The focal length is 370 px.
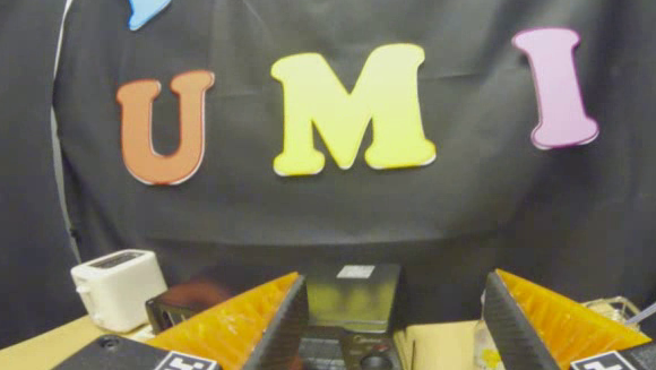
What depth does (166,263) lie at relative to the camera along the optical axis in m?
0.825

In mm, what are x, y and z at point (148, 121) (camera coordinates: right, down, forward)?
(-457, -161, 821)

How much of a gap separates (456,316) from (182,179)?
71.4 cm

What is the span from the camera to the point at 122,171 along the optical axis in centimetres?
82.7

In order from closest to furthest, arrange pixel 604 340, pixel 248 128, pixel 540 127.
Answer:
pixel 604 340
pixel 540 127
pixel 248 128

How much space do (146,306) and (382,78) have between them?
664 mm

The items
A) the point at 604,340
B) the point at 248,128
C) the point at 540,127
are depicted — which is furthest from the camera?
the point at 248,128

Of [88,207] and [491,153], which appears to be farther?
[88,207]

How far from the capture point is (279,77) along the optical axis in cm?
79.2

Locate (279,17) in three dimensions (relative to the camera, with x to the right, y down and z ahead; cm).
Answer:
(-13.2, -45.3, 79.1)

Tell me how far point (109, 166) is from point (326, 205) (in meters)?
0.574

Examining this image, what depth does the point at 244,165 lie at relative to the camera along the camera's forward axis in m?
0.806

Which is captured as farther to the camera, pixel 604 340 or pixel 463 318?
pixel 463 318

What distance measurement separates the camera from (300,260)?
2.556 feet

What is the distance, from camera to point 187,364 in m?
0.079

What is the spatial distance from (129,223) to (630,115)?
1.230 metres

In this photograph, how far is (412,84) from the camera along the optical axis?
722 mm

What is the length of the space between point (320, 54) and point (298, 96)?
0.120m

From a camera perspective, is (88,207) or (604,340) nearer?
(604,340)

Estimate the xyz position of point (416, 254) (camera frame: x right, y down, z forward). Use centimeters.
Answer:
(18.0, 16.7, 72.9)

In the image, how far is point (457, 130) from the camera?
70.0cm

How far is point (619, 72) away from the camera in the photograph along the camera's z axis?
22.99 inches

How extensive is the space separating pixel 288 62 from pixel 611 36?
774 mm
